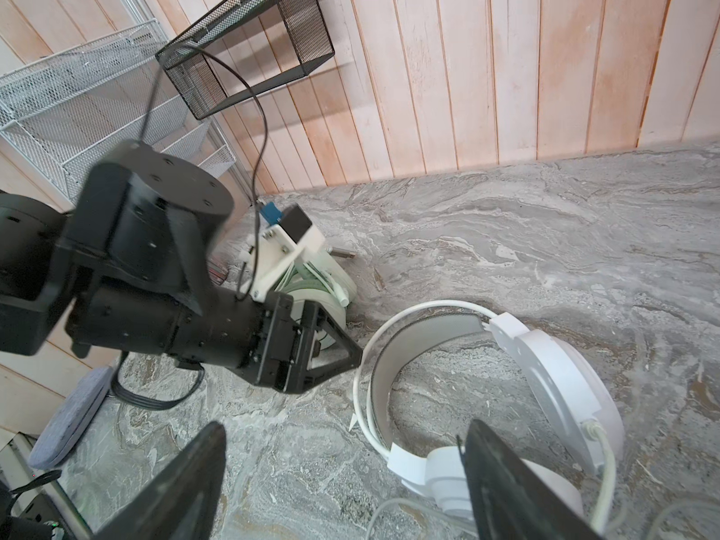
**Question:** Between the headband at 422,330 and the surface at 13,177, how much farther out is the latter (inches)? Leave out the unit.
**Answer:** 6

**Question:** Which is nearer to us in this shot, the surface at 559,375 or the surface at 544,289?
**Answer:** surface at 559,375

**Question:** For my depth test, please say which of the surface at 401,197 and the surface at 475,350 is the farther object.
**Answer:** surface at 401,197

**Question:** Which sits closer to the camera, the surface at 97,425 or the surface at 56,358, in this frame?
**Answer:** surface at 97,425

